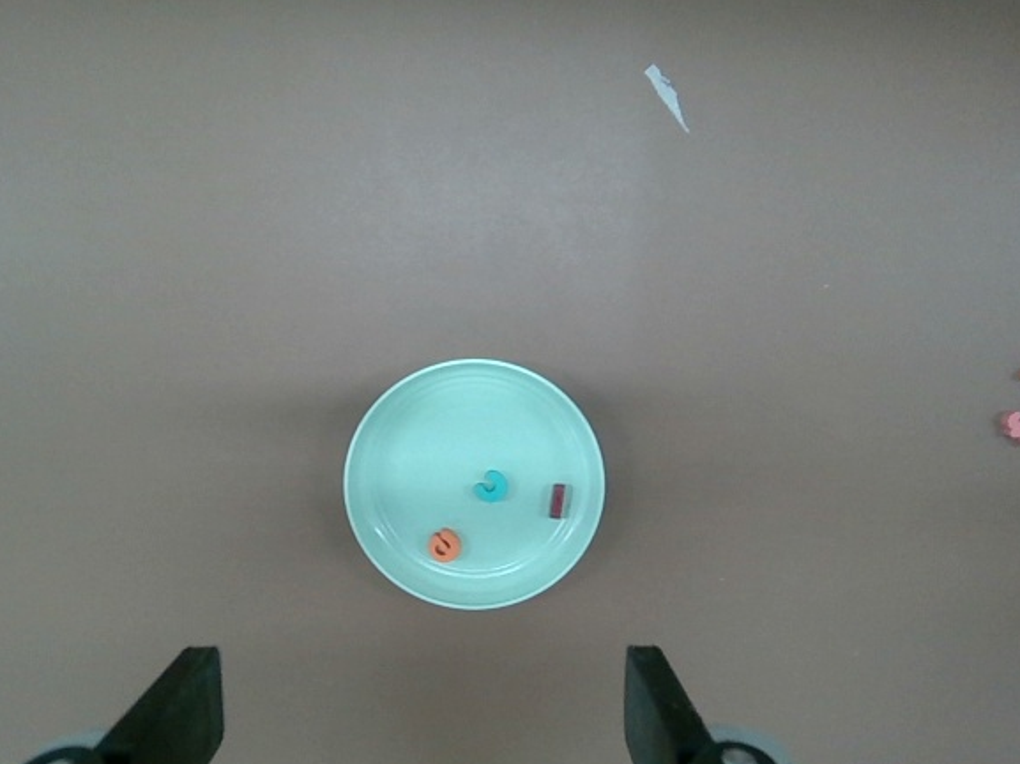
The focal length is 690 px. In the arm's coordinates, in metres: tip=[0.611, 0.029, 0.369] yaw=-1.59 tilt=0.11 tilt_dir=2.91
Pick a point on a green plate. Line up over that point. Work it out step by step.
Green plate: at (465, 420)
Spot straight below the gripper: (466, 387)
Error right in the picture ≈ -0.001 m
Error up in the picture ≈ -0.025 m
Picture right, in the arm's axes = (cos(yaw), sin(yaw)) = (cos(-1.59), sin(-1.59)) = (-0.019, -1.000)
Picture up, in the arm's axes = (-sin(yaw), cos(yaw)) = (1.000, -0.019)
Move = error right × picture right + error up × picture up = -0.001 × (-0.019, -1.000) + (-0.025) × (1.000, -0.019) = (-0.025, 0.001) m
New position = tip + move = (0.611, 0.029) + (-0.025, 0.001) = (0.586, 0.030) m
Distance to move = √((-0.025)² + 0.001²) = 0.025 m
Lined up before moving (within 0.02 m)? 0.025 ≥ 0.02, so no
